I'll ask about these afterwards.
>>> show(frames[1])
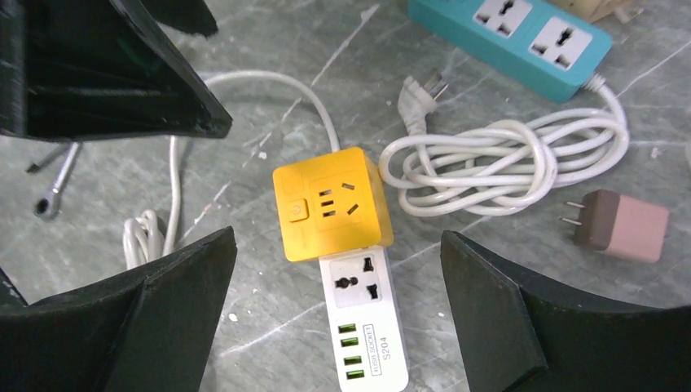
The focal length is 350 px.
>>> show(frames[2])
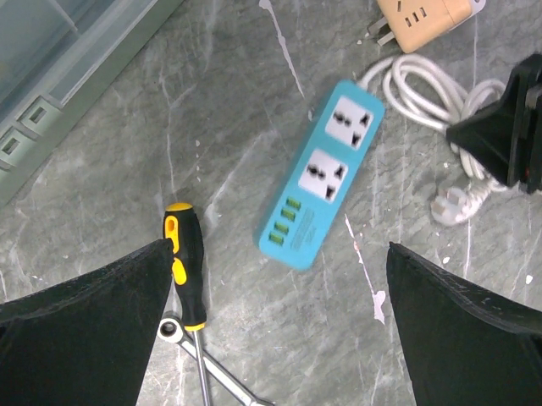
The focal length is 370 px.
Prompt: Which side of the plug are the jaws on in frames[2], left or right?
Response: Left.

